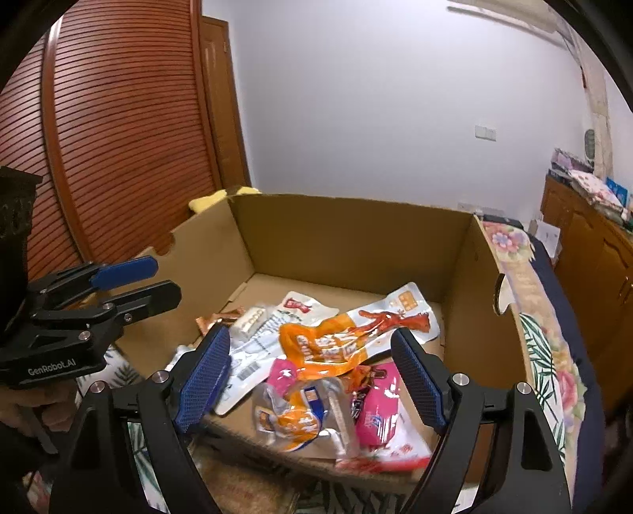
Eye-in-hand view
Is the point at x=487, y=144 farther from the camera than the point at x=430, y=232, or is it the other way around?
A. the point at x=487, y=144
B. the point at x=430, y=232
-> A.
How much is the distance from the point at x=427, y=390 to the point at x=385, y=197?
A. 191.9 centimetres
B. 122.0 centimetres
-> A.
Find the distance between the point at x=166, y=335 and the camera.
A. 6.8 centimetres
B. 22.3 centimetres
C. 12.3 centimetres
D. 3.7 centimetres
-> B.
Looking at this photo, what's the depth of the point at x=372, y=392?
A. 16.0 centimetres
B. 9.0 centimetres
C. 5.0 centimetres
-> A.
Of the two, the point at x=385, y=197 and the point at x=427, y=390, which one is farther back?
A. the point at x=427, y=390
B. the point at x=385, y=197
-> B.
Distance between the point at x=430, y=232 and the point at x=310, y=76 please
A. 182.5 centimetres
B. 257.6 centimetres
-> A.
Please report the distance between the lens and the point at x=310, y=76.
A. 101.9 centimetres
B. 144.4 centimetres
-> B.
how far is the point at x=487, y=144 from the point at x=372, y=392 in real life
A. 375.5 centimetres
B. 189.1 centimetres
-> B.
